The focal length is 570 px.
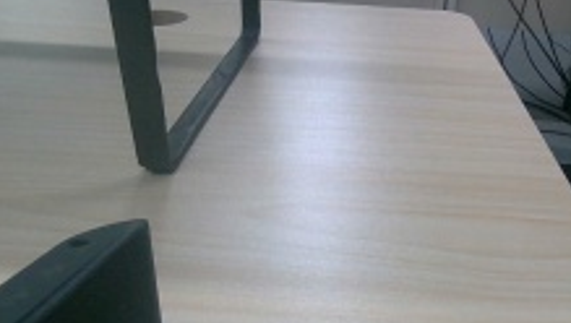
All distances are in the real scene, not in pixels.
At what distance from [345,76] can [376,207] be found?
5.77 inches

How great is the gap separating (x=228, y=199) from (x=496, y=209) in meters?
0.102

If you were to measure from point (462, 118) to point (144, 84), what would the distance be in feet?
0.512

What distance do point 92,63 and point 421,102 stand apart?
19.5cm

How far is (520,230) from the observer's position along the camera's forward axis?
0.636 feet

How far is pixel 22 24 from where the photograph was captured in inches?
17.13

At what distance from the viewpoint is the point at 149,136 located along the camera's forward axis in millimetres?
229

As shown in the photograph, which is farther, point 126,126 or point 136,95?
point 126,126

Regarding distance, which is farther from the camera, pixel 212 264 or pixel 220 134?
pixel 220 134

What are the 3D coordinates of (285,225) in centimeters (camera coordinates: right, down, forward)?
(0.1, 2.3, 20.2)

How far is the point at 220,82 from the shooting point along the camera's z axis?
317 mm

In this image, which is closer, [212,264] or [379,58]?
[212,264]

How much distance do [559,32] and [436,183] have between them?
4.823ft

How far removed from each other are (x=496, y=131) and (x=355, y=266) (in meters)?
0.131

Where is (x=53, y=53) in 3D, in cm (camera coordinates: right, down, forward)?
(-13.8, -6.5, 37.6)

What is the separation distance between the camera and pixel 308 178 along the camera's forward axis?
232 millimetres

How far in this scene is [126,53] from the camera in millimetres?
212

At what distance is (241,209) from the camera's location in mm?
212

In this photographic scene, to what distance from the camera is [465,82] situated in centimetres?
33.2

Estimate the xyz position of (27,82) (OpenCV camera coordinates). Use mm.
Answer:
(-136, -42, 333)

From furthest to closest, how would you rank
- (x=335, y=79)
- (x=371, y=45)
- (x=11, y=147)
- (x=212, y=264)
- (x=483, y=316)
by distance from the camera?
(x=371, y=45), (x=335, y=79), (x=11, y=147), (x=212, y=264), (x=483, y=316)

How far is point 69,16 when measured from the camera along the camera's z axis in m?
0.457

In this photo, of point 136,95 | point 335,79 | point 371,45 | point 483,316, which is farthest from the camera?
point 371,45
